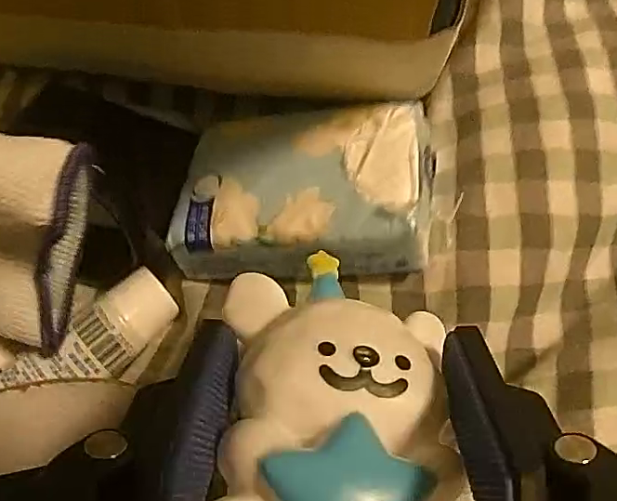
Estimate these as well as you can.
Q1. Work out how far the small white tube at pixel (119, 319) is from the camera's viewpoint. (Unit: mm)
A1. about 167 millimetres

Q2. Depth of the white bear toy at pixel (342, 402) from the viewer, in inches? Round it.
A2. about 4 inches

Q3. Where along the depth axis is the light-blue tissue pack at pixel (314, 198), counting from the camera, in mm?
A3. about 152 millimetres

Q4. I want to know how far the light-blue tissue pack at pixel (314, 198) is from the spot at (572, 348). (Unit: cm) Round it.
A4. about 8 centimetres

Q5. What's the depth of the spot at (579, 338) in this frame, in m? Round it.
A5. about 0.15 metres

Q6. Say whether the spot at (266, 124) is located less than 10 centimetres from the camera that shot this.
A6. no

